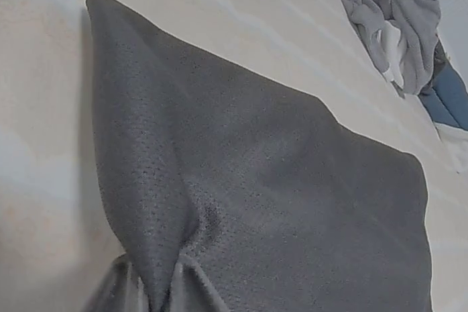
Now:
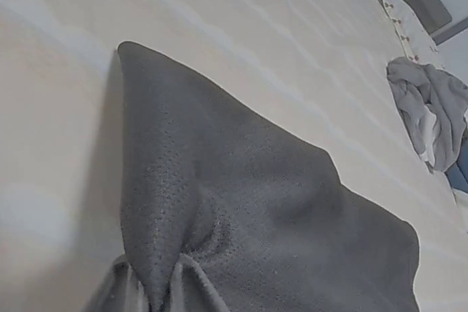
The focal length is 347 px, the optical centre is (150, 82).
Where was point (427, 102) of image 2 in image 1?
[389, 17]
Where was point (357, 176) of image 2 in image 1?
[245, 48]
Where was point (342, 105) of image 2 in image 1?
out of view
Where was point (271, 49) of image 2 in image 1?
out of view
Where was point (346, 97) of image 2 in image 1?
out of view
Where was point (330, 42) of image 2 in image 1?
out of view
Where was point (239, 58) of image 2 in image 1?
out of view
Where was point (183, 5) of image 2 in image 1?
out of view
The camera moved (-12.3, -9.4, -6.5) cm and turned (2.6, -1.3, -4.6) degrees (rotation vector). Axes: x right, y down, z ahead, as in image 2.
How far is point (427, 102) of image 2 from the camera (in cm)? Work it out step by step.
In image 1: (389, 17)
Lens distortion: too large to triangulate
Estimated depth ≈ 57.8 cm
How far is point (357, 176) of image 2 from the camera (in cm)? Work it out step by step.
In image 1: (245, 48)
Lens distortion: too large to triangulate
Estimated depth ≈ 28.7 cm
